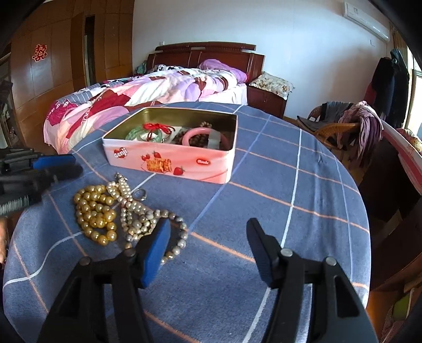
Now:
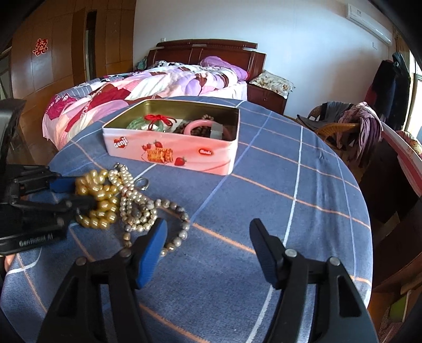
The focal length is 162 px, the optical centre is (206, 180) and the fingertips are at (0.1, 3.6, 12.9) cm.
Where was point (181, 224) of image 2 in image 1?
[179, 233]
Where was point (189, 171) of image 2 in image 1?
[188, 181]
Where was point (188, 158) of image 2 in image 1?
[186, 168]
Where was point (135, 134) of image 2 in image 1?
[134, 145]
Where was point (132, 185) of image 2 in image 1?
[130, 196]
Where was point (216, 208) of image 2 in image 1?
[213, 217]
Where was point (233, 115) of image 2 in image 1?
[231, 121]
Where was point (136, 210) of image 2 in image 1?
[136, 221]
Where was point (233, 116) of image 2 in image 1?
[231, 123]
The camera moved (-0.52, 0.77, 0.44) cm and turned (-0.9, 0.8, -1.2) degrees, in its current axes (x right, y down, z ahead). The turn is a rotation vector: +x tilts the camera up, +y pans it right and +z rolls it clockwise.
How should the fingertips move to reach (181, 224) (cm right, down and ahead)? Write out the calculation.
Match in image 1: (179, 233)
Lens distortion: small
With the camera's turn undone = (179, 233) rotated by (0.9, -0.8, 1.2) degrees = (176, 230)
Shift in y = 230 - 224 = 6 px, too small to triangulate
Estimated depth ≈ 14.2 cm
Right of the camera ≈ -2.3 cm
Down from the camera ≈ 4.0 cm
Offset = (right, down, depth) - fingertips = (-2.3, 4.0, 14.2) - (0.1, 3.6, 12.9) = (-2.4, 0.4, 1.3) cm
Between the fingers? maybe
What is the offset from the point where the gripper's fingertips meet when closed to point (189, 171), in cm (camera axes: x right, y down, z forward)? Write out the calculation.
Match in image 1: (188, 181)
Lens distortion: small
With the camera's turn undone = (188, 181) rotated by (0.9, -0.8, 1.2) degrees = (186, 178)
Shift in y = 178 - 171 = 7 px, too small to triangulate
Estimated depth ≈ 20.1 cm
Right of the camera = (x - centre x) * depth / focal length = (189 - 206) * 20.1 / 162 = -2.1 cm
Down from the camera = (y - centre y) * depth / focal length = (171 - 180) * 20.1 / 162 = -1.1 cm
Offset = (right, down, depth) - fingertips = (-2.1, -1.1, 20.1) - (0.1, 3.6, 12.9) = (-2.2, -4.7, 7.2) cm
Between the fingers? no
